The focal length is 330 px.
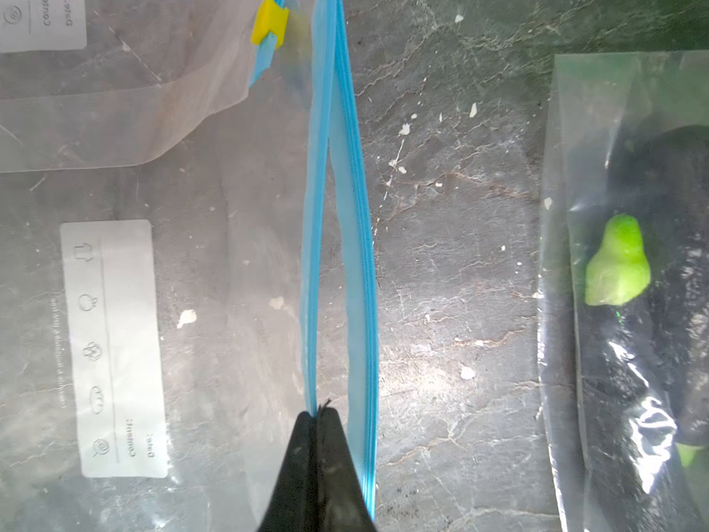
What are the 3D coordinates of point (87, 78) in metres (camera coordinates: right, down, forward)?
(-0.145, -0.095, 0.156)

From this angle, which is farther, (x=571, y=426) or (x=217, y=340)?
(x=571, y=426)

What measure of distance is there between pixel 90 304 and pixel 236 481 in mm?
126

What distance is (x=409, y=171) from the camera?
179 millimetres

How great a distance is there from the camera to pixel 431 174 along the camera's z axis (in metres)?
0.181

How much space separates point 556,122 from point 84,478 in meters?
0.323

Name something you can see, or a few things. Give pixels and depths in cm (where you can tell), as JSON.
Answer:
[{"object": "yellow slider", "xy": [270, 19]}, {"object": "empty zip-top bag", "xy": [2, 326], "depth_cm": 16.4}]

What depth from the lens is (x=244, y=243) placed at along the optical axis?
0.174 m

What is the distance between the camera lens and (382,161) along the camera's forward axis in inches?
6.98

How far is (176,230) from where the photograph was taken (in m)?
0.169

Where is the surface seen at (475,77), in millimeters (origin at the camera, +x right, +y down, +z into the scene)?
(63, -94, 178)

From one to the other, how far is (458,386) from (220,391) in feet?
0.438

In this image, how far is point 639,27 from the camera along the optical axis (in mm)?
185

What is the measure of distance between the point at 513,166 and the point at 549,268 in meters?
0.055

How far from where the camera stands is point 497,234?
0.615 feet

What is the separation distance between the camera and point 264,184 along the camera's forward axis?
0.563 feet
